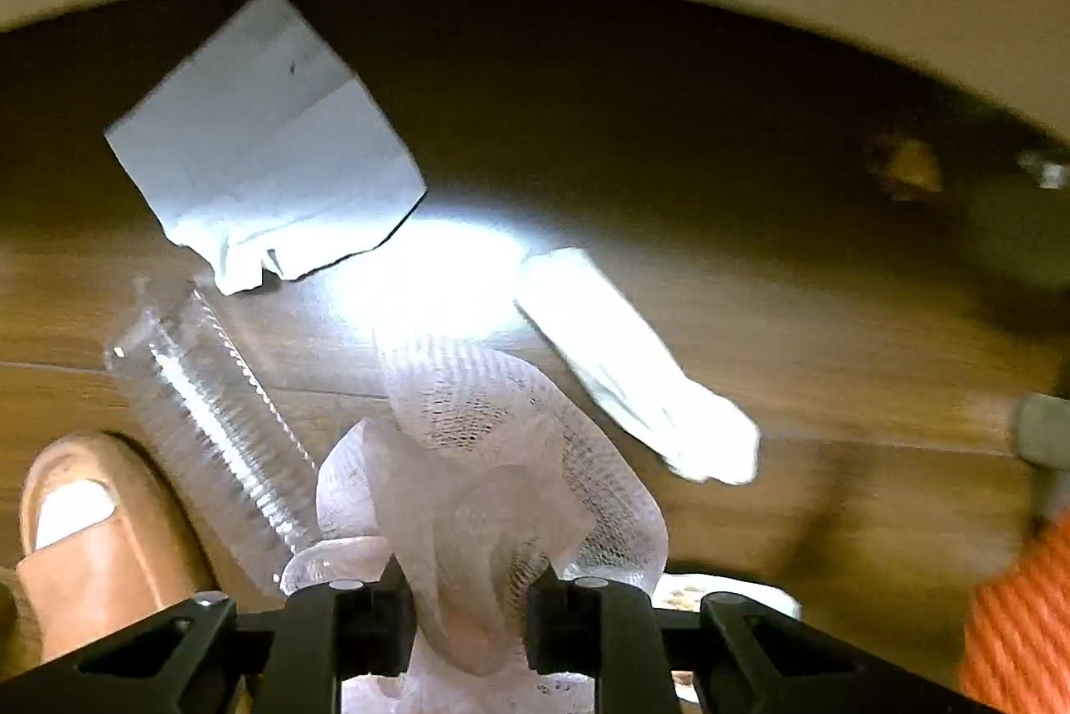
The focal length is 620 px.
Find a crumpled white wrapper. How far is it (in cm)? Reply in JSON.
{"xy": [632, 366], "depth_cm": 29.0}
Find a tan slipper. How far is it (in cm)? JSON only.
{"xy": [94, 527], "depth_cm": 27.4}
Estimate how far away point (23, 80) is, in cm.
26.1
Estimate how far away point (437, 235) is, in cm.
28.3
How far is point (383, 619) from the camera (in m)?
0.098
